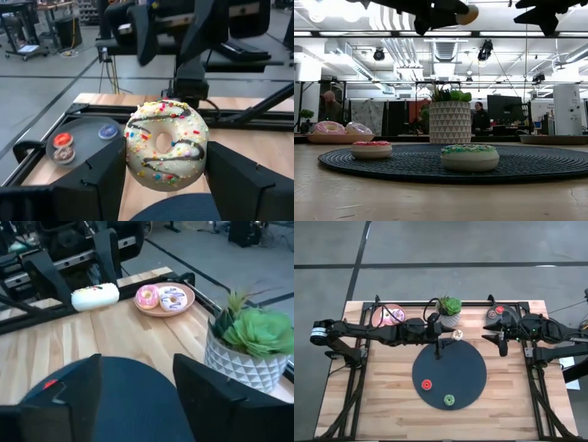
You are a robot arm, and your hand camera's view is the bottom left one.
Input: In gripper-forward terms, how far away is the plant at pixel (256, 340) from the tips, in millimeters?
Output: around 175 mm
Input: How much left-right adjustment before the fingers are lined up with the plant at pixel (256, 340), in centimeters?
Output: right by 18.9 cm
